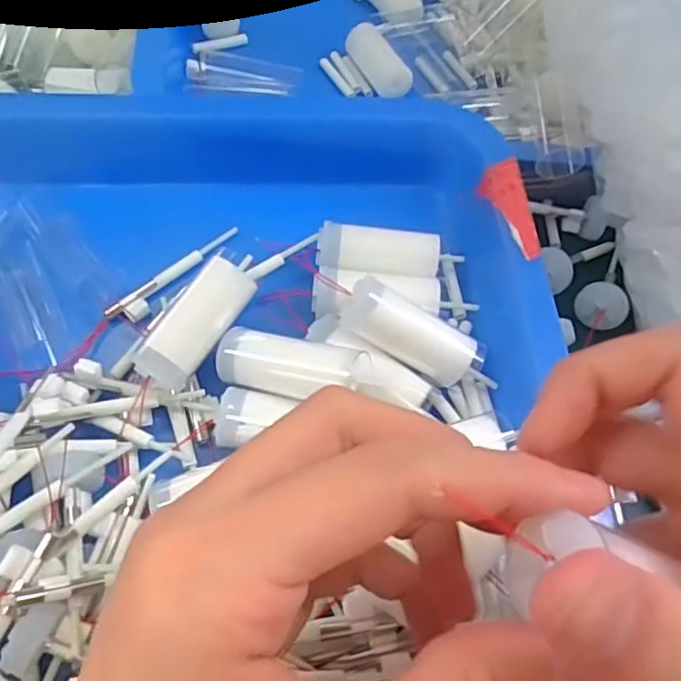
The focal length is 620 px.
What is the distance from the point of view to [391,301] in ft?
0.708

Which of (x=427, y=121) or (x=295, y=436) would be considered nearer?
(x=295, y=436)

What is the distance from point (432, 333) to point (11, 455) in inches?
5.66

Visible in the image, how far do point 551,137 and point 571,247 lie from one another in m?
0.053

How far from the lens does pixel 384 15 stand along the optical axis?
364mm

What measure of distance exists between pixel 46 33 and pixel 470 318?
26.7 cm

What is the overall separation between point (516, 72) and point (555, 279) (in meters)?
0.147

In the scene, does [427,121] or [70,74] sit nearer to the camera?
[427,121]

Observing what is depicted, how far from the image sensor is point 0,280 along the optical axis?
231mm

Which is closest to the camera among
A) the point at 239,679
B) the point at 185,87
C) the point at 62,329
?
the point at 239,679

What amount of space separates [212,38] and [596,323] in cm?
24.4

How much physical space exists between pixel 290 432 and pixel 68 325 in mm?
140

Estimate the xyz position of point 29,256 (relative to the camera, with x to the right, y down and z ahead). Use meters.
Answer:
(-0.120, -0.033, 0.240)

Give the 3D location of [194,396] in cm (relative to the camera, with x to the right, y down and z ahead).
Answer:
(-5.3, 2.0, 22.5)

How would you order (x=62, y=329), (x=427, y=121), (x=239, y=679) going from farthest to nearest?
(x=427, y=121), (x=62, y=329), (x=239, y=679)

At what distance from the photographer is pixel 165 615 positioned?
97 millimetres

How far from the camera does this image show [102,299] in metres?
0.241

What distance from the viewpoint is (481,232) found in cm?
25.3

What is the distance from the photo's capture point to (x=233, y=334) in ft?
0.722

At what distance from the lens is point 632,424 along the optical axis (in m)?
0.138

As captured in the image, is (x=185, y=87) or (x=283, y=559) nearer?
(x=283, y=559)

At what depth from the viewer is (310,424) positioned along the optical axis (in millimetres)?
133

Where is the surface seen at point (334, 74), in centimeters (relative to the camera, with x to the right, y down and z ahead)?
(-0.3, -14.3, 33.2)
